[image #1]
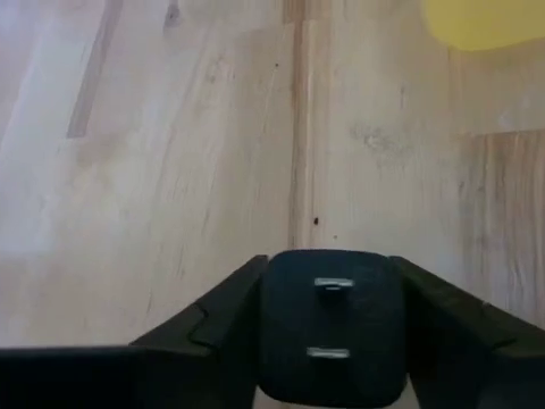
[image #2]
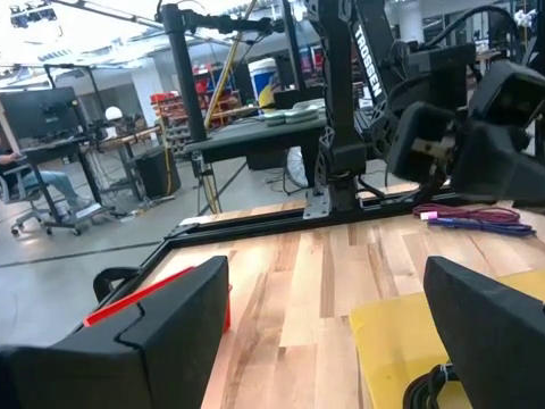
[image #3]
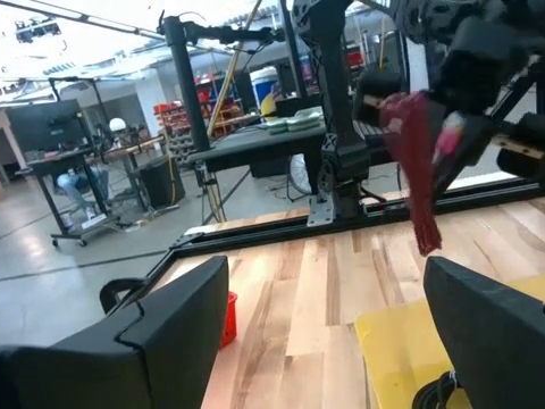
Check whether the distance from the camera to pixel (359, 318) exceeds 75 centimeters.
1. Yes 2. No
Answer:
2
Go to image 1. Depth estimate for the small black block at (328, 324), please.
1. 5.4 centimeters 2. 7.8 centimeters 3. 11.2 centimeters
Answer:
2
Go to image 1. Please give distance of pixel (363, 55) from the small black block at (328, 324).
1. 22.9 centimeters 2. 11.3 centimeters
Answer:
2
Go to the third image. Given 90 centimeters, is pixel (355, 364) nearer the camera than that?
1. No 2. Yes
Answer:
2
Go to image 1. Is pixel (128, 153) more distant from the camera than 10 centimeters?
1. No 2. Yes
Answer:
2
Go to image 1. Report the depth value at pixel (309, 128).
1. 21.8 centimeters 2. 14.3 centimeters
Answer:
2
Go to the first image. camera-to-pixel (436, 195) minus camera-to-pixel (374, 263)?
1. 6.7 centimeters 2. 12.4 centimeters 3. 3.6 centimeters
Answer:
3
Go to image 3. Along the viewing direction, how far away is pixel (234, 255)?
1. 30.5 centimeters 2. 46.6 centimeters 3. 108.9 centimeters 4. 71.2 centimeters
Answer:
4
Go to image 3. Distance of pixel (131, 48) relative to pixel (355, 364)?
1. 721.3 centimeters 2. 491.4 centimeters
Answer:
2
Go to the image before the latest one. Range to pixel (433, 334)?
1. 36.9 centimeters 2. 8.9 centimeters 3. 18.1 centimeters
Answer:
1
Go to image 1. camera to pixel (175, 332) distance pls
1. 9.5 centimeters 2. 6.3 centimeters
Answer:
2
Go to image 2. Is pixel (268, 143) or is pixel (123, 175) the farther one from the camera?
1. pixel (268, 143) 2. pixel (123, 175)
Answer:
2
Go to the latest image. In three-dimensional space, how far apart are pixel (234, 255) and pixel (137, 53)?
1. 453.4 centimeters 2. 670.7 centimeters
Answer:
1
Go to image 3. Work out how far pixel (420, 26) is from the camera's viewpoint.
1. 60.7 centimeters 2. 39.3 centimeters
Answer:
2
